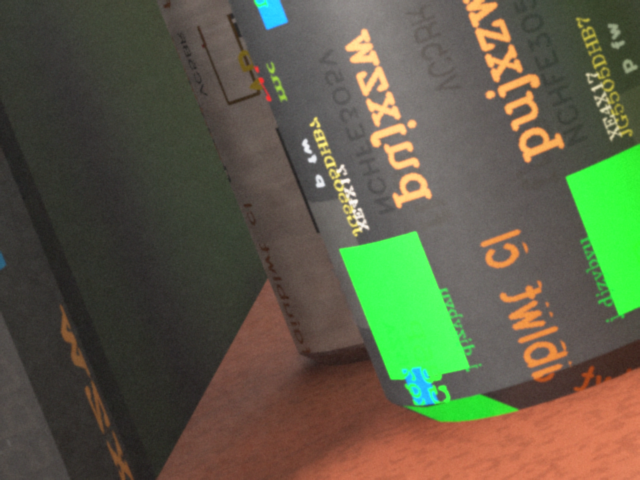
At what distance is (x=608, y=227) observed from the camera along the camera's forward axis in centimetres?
41.5

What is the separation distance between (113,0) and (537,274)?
0.28 metres

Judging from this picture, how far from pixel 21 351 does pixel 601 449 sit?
10.3 cm

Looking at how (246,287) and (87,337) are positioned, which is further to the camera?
(246,287)

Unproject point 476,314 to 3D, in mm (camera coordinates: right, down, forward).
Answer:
(28, 13, 419)

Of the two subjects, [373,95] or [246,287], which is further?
[246,287]

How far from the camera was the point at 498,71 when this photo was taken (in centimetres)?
41.0

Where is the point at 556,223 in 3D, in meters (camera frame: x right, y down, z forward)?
(0.041, -0.003, 0.414)

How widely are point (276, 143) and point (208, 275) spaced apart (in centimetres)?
12.9

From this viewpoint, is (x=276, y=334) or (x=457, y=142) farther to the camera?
(x=276, y=334)

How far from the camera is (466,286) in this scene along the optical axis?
0.42m

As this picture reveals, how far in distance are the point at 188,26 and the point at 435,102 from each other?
0.14 m

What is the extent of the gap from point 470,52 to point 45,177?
12.6 centimetres

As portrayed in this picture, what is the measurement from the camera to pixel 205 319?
0.62 m

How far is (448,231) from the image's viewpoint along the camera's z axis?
41.7 cm

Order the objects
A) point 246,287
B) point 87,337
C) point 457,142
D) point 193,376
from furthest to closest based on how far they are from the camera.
point 246,287, point 193,376, point 87,337, point 457,142

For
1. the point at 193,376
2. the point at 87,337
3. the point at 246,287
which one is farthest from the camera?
the point at 246,287

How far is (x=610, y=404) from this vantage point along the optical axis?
0.41 meters

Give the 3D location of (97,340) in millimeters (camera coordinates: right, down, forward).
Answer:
(-46, 21, 495)

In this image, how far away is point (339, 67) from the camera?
41.8 centimetres

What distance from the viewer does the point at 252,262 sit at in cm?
73.8

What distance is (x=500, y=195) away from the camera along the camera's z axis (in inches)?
16.27

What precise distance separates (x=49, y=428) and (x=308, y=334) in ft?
0.47
